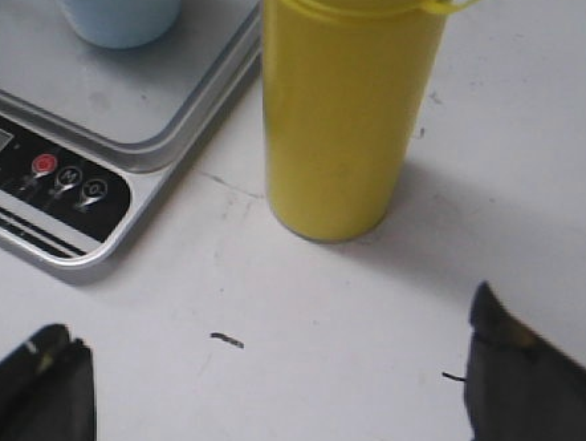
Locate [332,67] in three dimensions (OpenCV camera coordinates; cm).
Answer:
(1.2, -4.9, 20.6)

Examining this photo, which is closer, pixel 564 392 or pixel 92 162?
pixel 564 392

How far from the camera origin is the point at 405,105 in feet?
0.76

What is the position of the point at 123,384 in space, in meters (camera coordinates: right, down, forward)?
(-0.071, 0.069, 0.276)

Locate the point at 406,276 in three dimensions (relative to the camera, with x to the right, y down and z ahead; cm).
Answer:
(5.2, 2.6, 30.5)

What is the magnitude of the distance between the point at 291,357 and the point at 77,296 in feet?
0.33

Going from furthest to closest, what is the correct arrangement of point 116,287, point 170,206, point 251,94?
1. point 251,94
2. point 170,206
3. point 116,287

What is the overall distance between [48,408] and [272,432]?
0.18 metres

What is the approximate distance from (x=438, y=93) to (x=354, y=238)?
0.10 m

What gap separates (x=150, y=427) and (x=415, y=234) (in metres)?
0.15

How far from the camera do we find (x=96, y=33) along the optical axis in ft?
1.00

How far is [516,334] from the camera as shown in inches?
4.10

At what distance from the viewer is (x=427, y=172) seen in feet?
1.09

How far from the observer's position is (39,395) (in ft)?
0.31

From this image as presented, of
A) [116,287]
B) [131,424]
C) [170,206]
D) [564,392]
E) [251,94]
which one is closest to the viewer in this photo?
[564,392]

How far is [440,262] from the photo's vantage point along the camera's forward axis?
309mm

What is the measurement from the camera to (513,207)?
0.32 metres

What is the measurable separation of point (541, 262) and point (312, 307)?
0.357ft

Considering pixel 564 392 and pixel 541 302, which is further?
pixel 541 302

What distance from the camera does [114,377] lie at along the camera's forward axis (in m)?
0.28

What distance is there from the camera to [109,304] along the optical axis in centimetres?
29.3

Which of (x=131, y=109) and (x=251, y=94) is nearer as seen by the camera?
(x=131, y=109)

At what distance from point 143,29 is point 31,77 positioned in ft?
0.20
